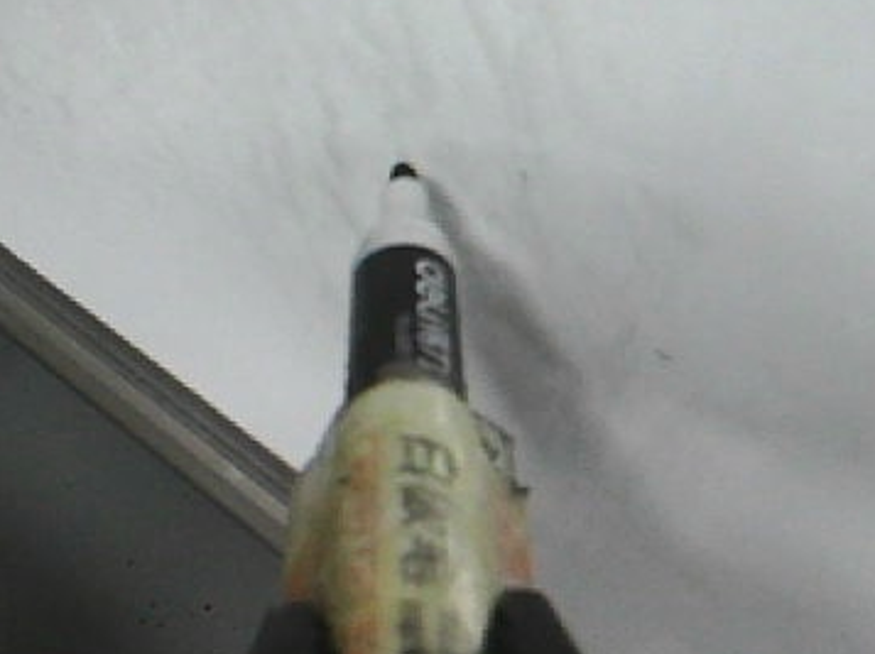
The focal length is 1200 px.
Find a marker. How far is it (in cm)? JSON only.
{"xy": [408, 525], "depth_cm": 11.7}
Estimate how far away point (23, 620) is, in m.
1.21
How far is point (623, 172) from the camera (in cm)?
17.1
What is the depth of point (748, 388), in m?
0.17
